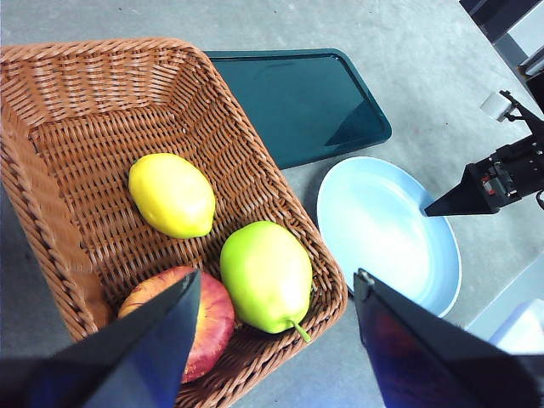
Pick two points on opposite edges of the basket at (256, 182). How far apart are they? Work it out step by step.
Real span ≈ 20.7 cm
Edge pixels: (6, 189), (289, 187)
Span in the image = √((289 - 6)² + (189 - 187)²) = 283 px
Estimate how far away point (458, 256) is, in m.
0.46
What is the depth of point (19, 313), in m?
0.27
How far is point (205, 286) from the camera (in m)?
0.25
